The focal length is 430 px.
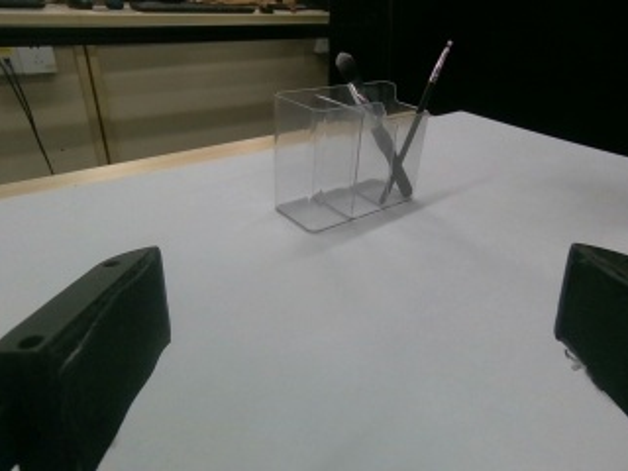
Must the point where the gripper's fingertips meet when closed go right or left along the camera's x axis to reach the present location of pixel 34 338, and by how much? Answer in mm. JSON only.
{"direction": "left", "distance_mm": 49}

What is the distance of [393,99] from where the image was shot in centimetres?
39.4

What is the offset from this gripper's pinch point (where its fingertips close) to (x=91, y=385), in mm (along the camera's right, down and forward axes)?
(-44, 14, -51)

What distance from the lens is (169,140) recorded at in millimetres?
1552

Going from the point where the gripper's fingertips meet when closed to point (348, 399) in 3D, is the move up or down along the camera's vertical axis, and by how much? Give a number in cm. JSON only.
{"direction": "down", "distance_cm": 7.3}

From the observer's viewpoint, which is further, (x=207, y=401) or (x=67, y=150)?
(x=67, y=150)

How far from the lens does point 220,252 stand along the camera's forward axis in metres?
0.319

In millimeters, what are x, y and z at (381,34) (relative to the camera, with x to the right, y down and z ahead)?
(208, -617, 1300)

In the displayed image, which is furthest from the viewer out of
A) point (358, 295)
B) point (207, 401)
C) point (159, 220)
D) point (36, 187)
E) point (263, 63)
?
point (263, 63)

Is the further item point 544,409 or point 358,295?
point 358,295

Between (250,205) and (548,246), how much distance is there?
256mm

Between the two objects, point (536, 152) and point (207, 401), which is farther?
point (536, 152)

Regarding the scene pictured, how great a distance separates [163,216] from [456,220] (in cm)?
25.4

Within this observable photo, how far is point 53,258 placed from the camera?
11.94 inches

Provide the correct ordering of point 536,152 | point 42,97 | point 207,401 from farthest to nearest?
point 42,97 > point 536,152 > point 207,401

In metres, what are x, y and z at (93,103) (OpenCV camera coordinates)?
(-0.694, -0.417, 1.343)

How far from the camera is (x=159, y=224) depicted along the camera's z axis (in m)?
0.349

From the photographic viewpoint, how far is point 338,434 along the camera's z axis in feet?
0.634

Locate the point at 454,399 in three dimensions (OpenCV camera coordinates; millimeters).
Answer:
(71, 83, 212)

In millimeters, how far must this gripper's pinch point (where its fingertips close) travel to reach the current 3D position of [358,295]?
172

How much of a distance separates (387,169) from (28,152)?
1.306 meters

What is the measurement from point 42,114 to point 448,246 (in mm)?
1355

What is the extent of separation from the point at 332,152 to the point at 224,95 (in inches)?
55.49

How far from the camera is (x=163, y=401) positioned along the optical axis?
0.672 feet

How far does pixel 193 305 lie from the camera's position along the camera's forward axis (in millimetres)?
266

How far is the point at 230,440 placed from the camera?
0.189 metres

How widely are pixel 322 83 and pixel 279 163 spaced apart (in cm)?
163.8
